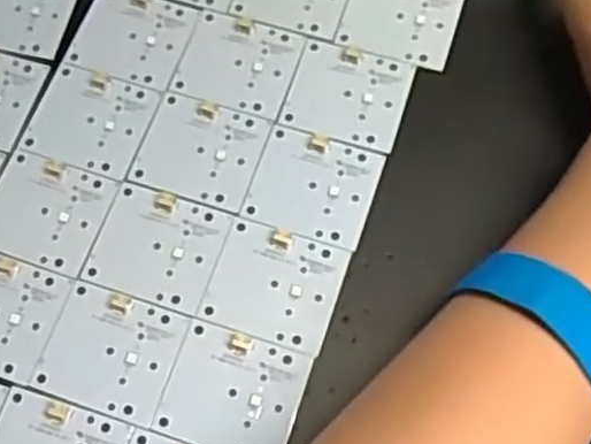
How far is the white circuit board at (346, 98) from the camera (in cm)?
32.8
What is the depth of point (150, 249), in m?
0.305
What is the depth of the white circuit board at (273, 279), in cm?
29.9
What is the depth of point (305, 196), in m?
0.311
